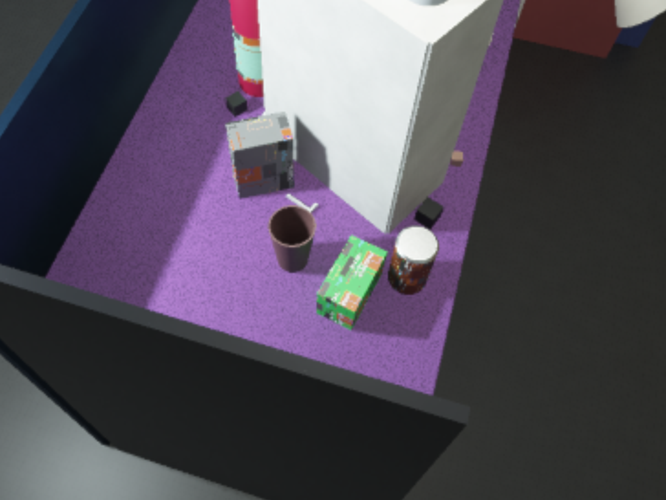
Camera distance of the box at pixel (350, 282)?
[A] 0.387 m
[B] 1.068 m
[C] 0.643 m
=> B
I'm trying to figure out if the can at pixel (412, 259) or the surface at (476, 130) is closer to the camera. Which?
[A] the can at pixel (412, 259)
[B] the surface at (476, 130)
=> A
Camera distance of the cup at pixel (291, 231)?
[A] 2.170 m
[B] 1.144 m
=> B
whats closer to the camera the surface at (408, 284) or the surface at (242, 110)
[A] the surface at (408, 284)
[B] the surface at (242, 110)
=> A
